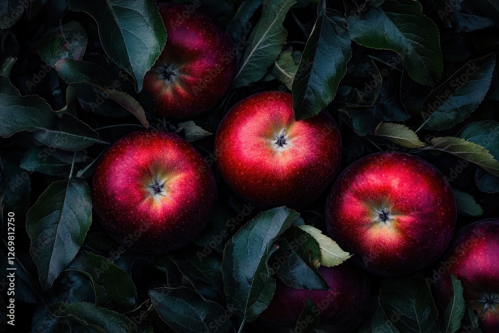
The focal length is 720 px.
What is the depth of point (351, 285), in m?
0.441
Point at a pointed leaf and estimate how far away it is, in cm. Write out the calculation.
Location: (322, 64)
Endpoints: (305, 118), (337, 11)
Size in the image = √((337 − 305)² + (118 − 11)²) = 112 px
Real size ≈ 6.4 cm
Depth = focal length × real size / size in the image = 720 × 6.4 / 112 = 41.1 cm
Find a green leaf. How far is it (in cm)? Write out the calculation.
Location: (253, 262)
Endpoints: (237, 314), (271, 209)
Size in the image = √((271 − 237)² + (314 − 209)²) = 110 px
Real size ≈ 6.5 cm
Depth = focal length × real size / size in the image = 720 × 6.5 / 110 = 42.5 cm
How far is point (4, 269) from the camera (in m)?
0.450
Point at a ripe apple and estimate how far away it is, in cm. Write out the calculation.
Location: (391, 213)
Endpoints: (328, 199), (454, 226)
Size in the image = √((454 − 328)² + (226 − 199)²) = 129 px
Real size ≈ 7.5 cm
Depth = focal length × real size / size in the image = 720 × 7.5 / 129 = 41.9 cm
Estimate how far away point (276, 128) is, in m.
0.421
